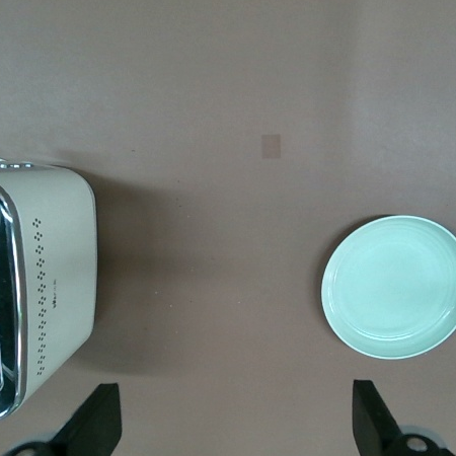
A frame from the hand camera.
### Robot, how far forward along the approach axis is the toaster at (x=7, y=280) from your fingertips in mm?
188

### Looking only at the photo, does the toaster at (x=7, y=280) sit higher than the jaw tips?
yes

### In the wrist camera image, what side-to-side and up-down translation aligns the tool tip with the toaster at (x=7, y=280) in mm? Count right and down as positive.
-221, -12

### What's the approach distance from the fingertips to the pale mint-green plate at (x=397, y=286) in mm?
366

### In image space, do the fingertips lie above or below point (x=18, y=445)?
above

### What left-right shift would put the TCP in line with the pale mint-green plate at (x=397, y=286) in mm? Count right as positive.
191

